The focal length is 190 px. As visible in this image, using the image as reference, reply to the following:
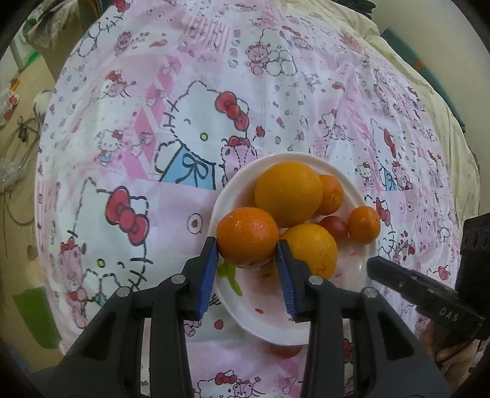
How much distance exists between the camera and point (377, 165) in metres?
0.249

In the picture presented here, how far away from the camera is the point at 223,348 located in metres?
0.134

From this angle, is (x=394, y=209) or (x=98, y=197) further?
(x=394, y=209)

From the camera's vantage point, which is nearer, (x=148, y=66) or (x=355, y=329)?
(x=355, y=329)

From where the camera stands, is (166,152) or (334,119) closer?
(166,152)

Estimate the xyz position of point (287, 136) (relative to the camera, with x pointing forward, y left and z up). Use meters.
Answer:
(0.217, -0.050, 0.072)

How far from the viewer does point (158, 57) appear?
0.174 metres

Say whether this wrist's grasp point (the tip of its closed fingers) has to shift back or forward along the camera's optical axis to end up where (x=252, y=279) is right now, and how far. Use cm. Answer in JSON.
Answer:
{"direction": "forward", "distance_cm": 3.3}

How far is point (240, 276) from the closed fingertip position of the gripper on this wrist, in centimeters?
4.7

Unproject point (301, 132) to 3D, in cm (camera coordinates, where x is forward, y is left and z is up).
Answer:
(21.5, -6.8, 7.8)

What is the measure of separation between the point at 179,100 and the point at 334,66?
0.338m

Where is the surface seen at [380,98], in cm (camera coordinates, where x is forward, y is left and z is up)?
(29.8, -29.7, 21.7)

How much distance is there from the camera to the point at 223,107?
198 millimetres

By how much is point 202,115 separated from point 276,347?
25.9 centimetres

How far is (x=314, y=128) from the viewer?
0.755ft

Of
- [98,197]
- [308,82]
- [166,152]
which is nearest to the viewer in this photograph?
[98,197]

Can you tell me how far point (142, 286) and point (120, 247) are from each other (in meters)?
0.035

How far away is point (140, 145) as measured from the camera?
5.81 inches

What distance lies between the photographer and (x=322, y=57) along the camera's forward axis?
296mm

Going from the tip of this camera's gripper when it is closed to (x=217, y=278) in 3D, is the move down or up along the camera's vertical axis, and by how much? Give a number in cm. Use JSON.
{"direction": "down", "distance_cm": 2.9}

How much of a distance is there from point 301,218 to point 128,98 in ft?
0.686

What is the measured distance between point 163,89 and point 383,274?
0.940 ft

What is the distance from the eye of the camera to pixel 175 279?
0.247 feet

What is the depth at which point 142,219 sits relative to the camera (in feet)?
0.444

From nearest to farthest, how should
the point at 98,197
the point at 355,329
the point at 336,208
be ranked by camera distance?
the point at 355,329
the point at 98,197
the point at 336,208

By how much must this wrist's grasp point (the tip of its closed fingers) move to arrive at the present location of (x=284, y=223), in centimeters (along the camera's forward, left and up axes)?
(2.5, -3.3, 1.2)

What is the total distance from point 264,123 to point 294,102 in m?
0.056
